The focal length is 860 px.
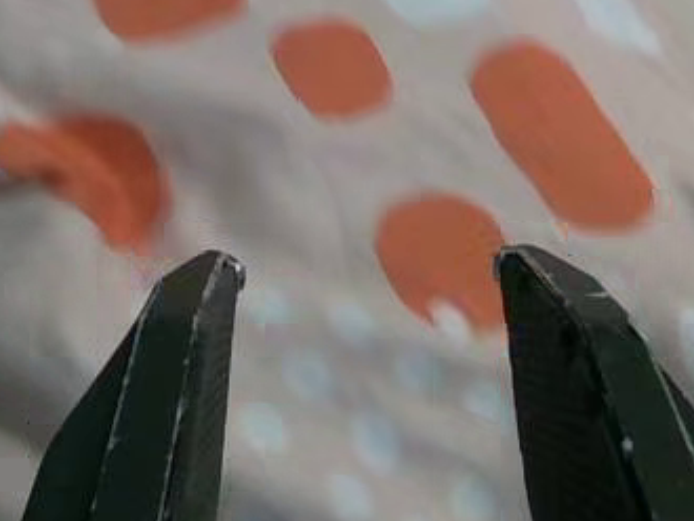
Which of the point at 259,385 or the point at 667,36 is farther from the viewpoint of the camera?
the point at 667,36

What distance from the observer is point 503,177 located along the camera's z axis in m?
0.28

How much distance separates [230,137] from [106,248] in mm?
54

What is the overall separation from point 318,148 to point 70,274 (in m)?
0.09

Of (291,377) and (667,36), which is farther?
(667,36)

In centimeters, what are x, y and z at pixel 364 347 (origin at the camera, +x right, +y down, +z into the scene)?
(0.5, 2.4, 24.6)

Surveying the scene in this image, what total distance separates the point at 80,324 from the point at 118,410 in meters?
0.16

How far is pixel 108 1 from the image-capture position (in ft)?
0.95

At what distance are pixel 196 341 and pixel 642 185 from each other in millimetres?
243

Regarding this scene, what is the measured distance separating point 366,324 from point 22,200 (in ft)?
0.35

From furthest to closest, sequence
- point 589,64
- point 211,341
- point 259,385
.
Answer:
point 589,64 → point 259,385 → point 211,341

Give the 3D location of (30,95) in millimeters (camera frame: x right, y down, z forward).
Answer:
(-101, -53, 268)

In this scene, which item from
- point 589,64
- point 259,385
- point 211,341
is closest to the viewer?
point 211,341

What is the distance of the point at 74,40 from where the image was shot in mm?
279

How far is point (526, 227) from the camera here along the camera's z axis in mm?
274

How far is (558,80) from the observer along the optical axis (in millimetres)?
306

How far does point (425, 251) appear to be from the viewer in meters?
0.26

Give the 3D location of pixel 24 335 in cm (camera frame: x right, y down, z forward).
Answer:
(-8.4, 1.9, 22.4)

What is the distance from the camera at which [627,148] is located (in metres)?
0.30

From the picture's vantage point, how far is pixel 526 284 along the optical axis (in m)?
0.11

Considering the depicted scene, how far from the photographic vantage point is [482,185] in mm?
277

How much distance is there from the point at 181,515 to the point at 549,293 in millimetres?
47
